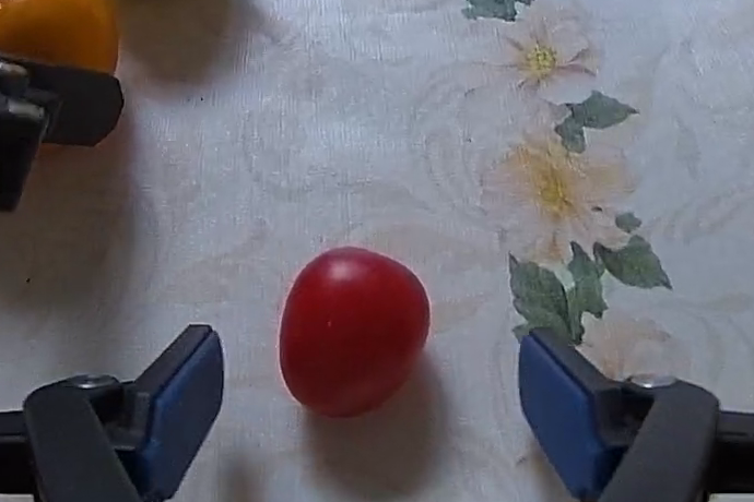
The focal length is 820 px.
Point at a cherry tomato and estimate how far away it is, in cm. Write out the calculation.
Pixel: (352, 332)
Edges: (323, 416), (378, 253)
Size in pixels = √((378 - 323)² + (416 - 253)²) = 172 px
Physical size ≈ 3.5 cm
Distance = focal length · physical size / size in pixels = 820 · 3.5 / 172 = 16.7 cm
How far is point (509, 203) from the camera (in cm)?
19.2
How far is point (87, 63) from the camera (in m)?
0.195
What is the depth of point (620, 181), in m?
0.191
